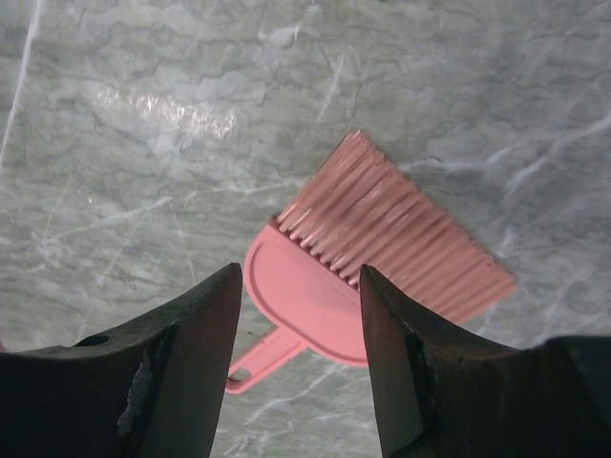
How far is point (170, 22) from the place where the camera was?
154 mm

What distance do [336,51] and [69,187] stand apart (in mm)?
158

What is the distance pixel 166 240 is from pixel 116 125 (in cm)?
6.6

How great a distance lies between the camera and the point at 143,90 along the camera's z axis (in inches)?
6.69

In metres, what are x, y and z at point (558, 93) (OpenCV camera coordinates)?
(0.100, -0.054, 0.152)

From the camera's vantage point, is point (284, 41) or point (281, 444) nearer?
point (284, 41)

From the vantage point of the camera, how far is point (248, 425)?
296mm

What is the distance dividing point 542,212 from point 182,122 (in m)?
0.176

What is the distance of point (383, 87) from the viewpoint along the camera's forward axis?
158 millimetres

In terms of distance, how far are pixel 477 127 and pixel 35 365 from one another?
169 mm

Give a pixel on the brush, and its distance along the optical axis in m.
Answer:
[382,234], 0.192 m

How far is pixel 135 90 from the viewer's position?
0.170 metres

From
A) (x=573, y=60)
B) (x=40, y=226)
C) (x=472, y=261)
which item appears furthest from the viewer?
(x=40, y=226)

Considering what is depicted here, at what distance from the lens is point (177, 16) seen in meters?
0.153

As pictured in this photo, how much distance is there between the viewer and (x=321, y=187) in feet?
0.595

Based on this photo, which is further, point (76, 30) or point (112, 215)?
point (112, 215)

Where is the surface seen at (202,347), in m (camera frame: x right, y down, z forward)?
(-0.028, 0.031, 0.096)

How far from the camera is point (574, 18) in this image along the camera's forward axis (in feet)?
0.454
